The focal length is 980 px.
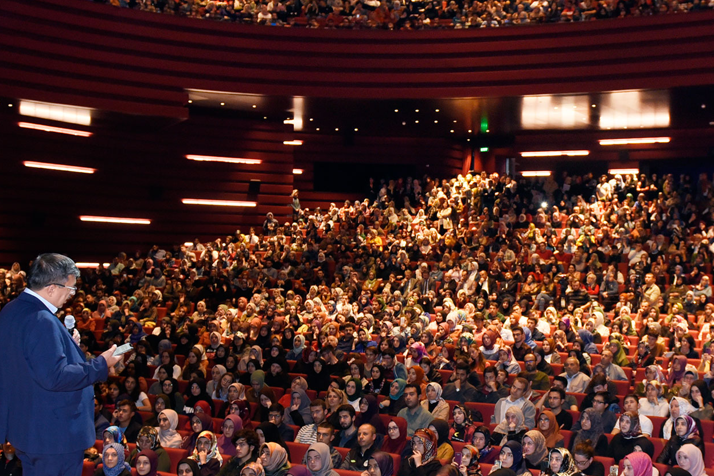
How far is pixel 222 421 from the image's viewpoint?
25.8ft

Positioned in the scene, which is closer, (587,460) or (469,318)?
(587,460)

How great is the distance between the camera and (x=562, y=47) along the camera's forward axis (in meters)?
14.6

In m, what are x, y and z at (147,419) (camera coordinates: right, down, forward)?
(-1.74, 1.53, 8.46)

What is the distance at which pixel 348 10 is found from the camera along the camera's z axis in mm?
15995

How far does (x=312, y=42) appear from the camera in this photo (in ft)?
51.9

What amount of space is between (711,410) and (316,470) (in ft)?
10.3

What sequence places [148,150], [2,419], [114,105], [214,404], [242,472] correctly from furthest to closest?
[148,150] → [114,105] → [214,404] → [242,472] → [2,419]

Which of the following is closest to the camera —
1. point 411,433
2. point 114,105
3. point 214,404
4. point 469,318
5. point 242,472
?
point 242,472

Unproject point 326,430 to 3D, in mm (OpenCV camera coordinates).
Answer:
(-201, 1343, 6833)

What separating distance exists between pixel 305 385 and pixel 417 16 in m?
8.63

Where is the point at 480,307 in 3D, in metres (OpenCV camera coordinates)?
(1.59, 0.89, 12.40)

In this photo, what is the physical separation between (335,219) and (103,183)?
410 centimetres

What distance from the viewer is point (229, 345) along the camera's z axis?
10.4 meters

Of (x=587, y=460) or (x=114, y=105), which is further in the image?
(x=114, y=105)

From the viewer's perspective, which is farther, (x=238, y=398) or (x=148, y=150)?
(x=148, y=150)

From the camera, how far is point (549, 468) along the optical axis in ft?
17.5

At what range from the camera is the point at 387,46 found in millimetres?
15701

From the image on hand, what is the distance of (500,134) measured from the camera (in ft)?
68.0

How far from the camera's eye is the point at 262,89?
615 inches

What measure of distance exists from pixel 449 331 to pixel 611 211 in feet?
16.6

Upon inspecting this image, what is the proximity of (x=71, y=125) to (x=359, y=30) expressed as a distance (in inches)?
192

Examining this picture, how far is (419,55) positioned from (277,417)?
938cm
